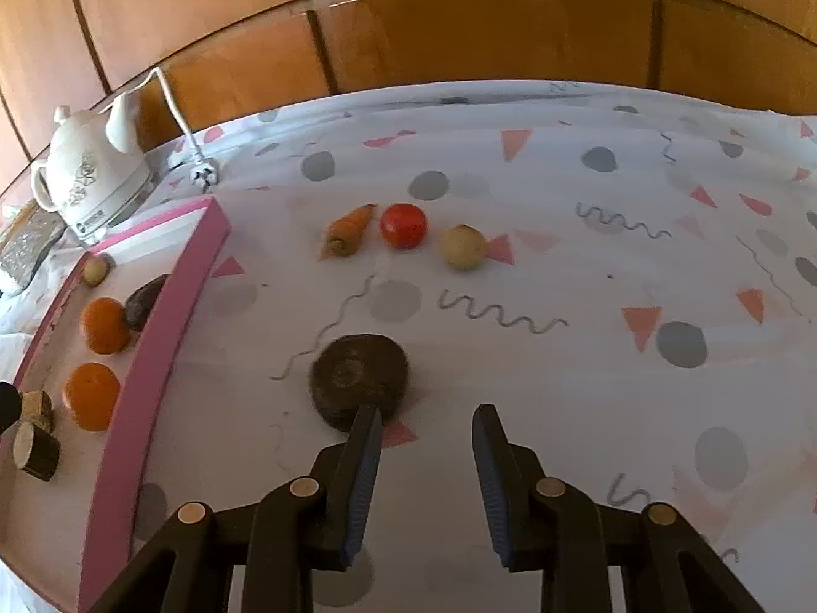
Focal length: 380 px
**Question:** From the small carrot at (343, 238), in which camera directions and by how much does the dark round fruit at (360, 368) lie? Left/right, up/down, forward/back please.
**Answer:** 2.4 cm right / 6.9 cm down / 7.3 cm back

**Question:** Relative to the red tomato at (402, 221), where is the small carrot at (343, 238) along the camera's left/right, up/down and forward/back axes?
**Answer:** 3.6 cm left / 0.9 cm down / 0.4 cm forward

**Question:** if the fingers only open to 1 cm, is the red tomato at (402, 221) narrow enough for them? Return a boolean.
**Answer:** false

